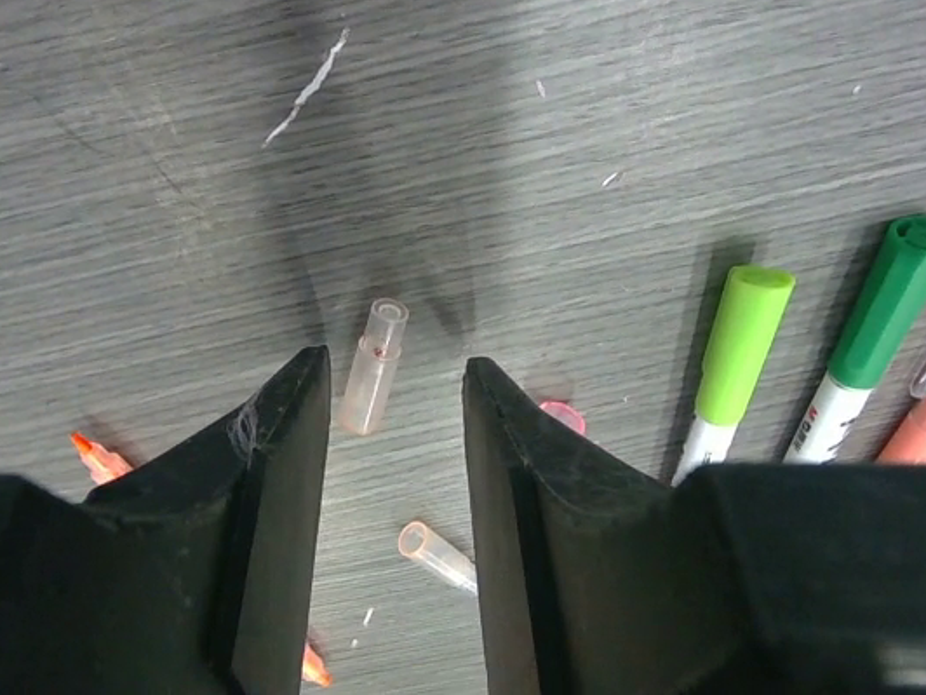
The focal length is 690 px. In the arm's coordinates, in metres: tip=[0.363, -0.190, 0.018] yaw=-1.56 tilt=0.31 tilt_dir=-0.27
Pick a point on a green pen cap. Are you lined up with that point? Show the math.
Green pen cap: at (918, 246)
Spot straight below the gripper: (389, 357)
Offset right in the image ≈ 0.108 m
Offset up in the image ≈ 0.027 m
Image right, in the arm's axes = (cos(yaw), sin(yaw)) = (cos(-1.56), sin(-1.56)) = (0.011, -1.000)
Image up, in the arm's axes = (-sin(yaw), cos(yaw)) = (1.000, 0.011)
Move = offset right × image right + offset up × image up = 0.108 × (0.011, -1.000) + 0.027 × (1.000, 0.011) = (0.028, -0.108) m
Target = tip + move = (0.363, -0.190) + (0.028, -0.108) = (0.391, -0.298) m
Distance to move = √(0.028² + (-0.108)²) = 0.112 m
Lined up (within 0.02 m)? 0.112 ≥ 0.02, so no
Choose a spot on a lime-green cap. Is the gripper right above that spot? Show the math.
Lime-green cap: at (756, 293)
Spot straight below the gripper: (389, 357)
Offset right in the image ≈ 0.074 m
Offset up in the image ≈ 0.019 m
Image right, in the arm's axes = (cos(yaw), sin(yaw)) = (cos(-1.56), sin(-1.56)) = (0.011, -1.000)
Image up, in the arm's axes = (-sin(yaw), cos(yaw)) = (1.000, 0.011)
Move = offset right × image right + offset up × image up = 0.074 × (0.011, -1.000) + 0.019 × (1.000, 0.011) = (0.020, -0.074) m
Target = tip + move = (0.363, -0.190) + (0.020, -0.074) = (0.383, -0.264) m
Distance to move = √(0.020² + (-0.074)²) = 0.077 m
Lined up (within 0.02 m)? 0.077 ≥ 0.02, so no
